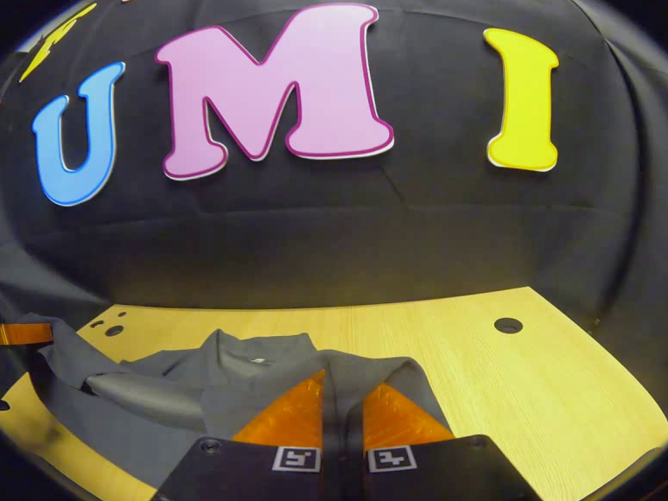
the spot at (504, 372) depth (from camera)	29.6 centimeters
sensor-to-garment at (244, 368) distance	36.5 centimeters
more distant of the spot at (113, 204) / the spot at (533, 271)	the spot at (533, 271)
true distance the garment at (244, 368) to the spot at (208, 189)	31.9 centimeters
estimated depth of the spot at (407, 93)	32.1 centimeters
